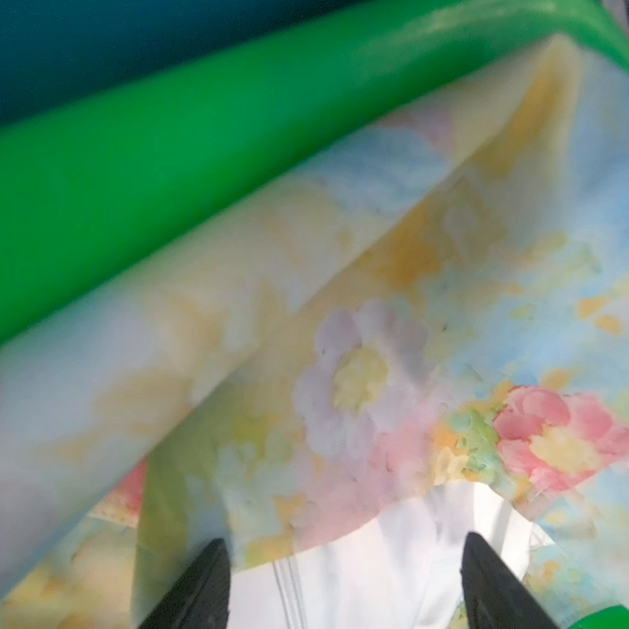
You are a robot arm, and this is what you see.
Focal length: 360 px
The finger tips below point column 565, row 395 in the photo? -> yes
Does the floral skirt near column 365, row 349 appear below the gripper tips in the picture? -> no
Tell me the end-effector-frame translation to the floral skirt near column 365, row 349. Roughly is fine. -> 8 millimetres to the right, 33 millimetres up and 39 millimetres forward
